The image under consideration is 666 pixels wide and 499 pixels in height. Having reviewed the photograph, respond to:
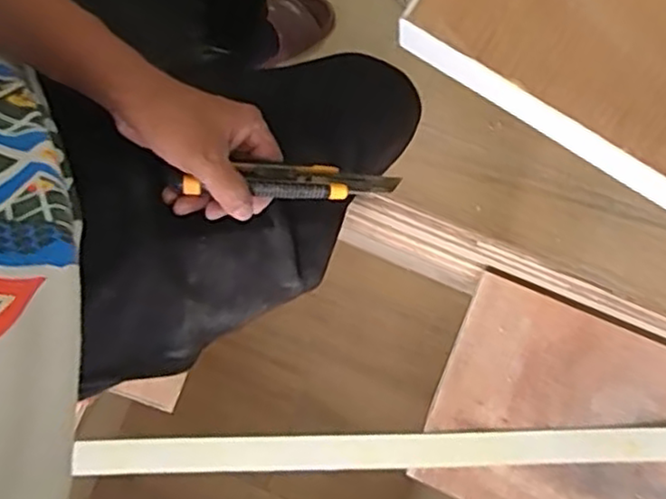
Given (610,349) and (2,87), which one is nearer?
(2,87)

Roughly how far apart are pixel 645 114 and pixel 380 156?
1.309ft

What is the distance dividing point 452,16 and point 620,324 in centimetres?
52.4

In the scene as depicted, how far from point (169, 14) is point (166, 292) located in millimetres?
243

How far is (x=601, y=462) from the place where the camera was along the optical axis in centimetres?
63.7

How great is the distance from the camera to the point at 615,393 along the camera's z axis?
2.098 feet

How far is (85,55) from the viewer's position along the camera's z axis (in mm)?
453

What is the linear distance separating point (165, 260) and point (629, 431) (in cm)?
43.9

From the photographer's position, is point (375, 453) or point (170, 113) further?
point (375, 453)

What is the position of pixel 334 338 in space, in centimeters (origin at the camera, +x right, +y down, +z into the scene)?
(0.4, 13.1, 107.3)

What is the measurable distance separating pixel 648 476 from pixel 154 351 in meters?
0.446

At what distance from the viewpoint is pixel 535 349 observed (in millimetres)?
645

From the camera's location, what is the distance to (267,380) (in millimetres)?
1053

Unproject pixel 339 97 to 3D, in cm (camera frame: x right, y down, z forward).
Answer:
(0.6, -13.3, 58.6)

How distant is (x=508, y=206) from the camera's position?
107.6 centimetres

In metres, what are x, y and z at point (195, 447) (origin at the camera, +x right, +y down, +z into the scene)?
(-0.125, 0.178, 0.668)

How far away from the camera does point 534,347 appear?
0.646 meters

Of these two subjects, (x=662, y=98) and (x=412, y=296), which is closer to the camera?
(x=662, y=98)

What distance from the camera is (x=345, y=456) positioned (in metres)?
0.650

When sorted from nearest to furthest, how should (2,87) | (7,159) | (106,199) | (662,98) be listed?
(662,98)
(7,159)
(2,87)
(106,199)

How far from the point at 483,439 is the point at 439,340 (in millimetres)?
414

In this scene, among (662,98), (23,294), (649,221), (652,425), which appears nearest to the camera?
(662,98)

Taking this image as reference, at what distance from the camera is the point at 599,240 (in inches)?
41.81
